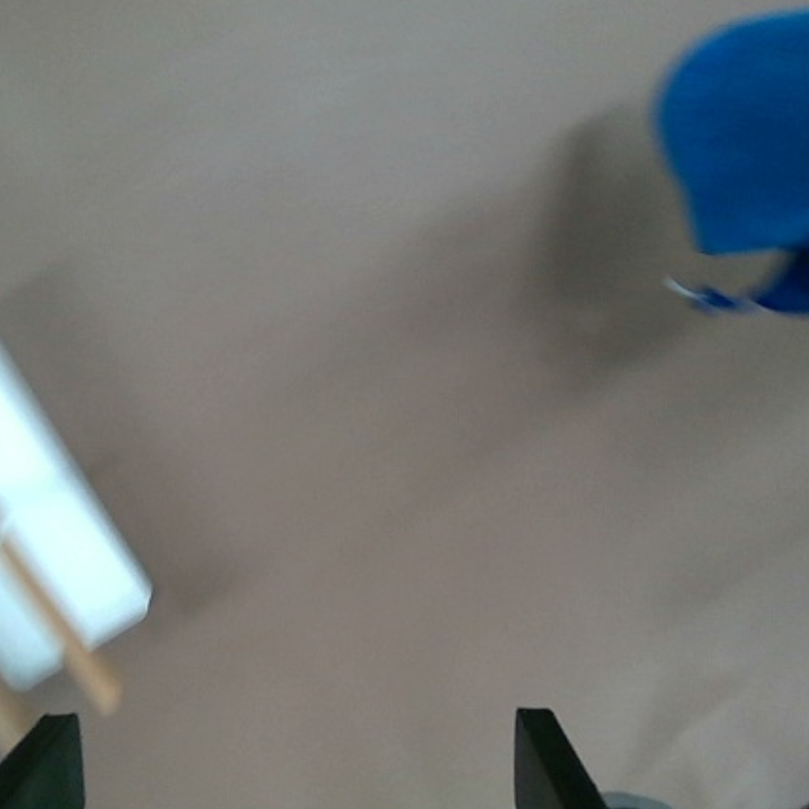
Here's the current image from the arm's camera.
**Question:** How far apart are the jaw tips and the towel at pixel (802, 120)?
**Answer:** approx. 39.0 cm

